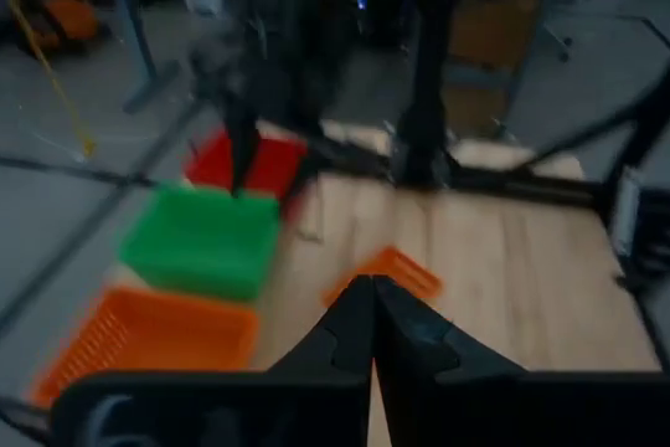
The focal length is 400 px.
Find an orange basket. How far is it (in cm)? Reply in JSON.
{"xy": [154, 329], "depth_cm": 41.2}
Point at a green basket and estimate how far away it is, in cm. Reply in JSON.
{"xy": [201, 242], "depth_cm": 50.1}
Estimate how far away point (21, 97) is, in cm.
264.9
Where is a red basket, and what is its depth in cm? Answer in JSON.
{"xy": [281, 153], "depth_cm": 60.3}
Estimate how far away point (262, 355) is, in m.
0.559
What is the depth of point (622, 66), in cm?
331.7
